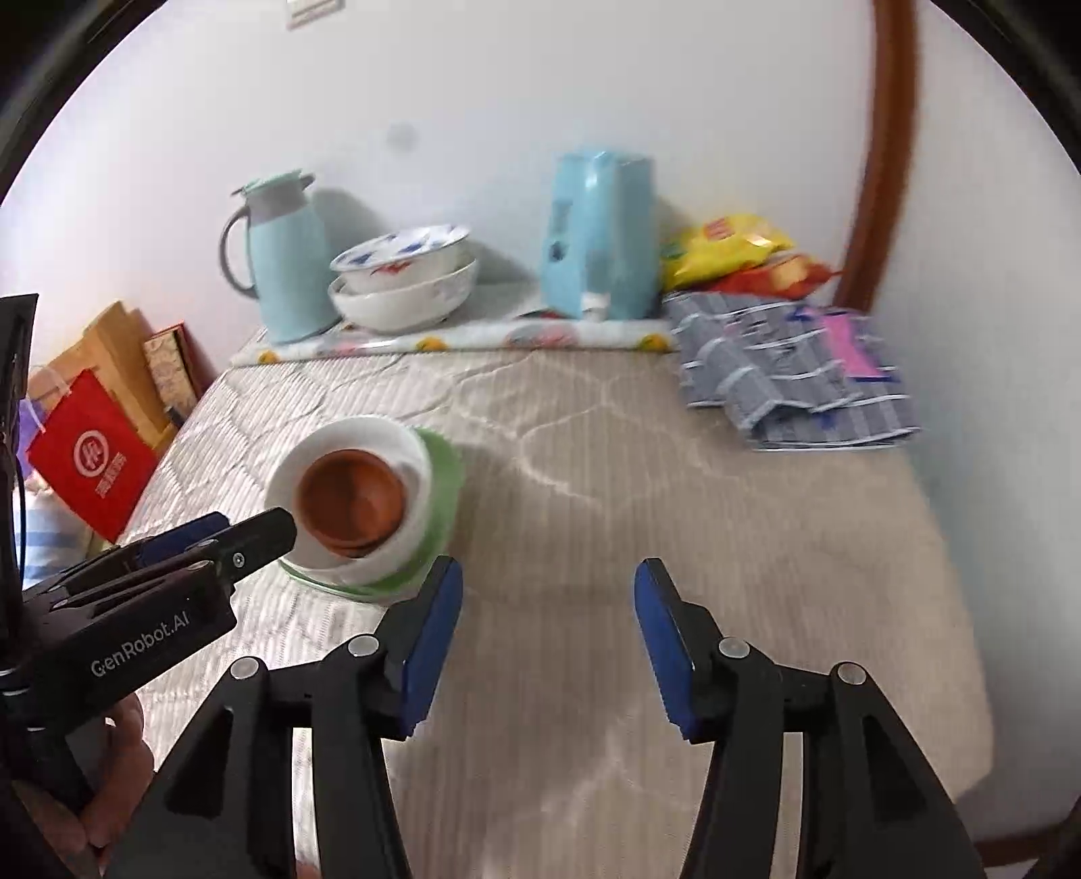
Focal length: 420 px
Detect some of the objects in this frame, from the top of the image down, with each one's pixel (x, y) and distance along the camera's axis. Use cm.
yellow snack bag: [723, 246]; 43.2 cm
light blue thermos jug: [289, 257]; 41.2 cm
white bowl: [408, 257]; 38.8 cm
light blue thermos jug: [600, 257]; 35.6 cm
red snack bag: [794, 277]; 37.3 cm
white bowl: [426, 303]; 42.0 cm
gray plaid cloth: [770, 364]; 36.1 cm
white bowl: [392, 440]; 26.7 cm
green plate: [447, 466]; 28.7 cm
brown bowl: [351, 501]; 25.7 cm

